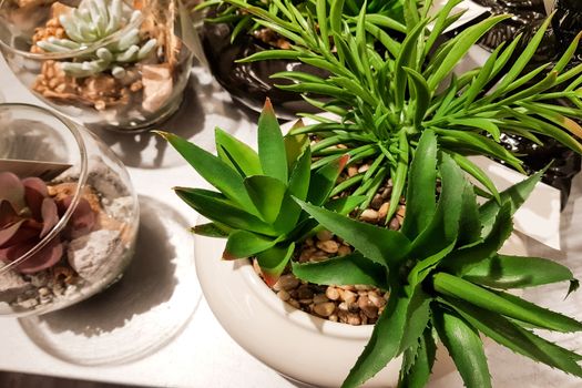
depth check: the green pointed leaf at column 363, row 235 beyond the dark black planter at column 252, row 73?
No.
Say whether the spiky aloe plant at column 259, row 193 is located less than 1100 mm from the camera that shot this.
Yes.
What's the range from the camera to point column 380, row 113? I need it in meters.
The camera is 0.614 m from point column 380, row 113.
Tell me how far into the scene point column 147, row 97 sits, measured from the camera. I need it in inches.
31.3 in or so.
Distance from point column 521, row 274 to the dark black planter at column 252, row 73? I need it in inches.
Looks like 13.1 in.
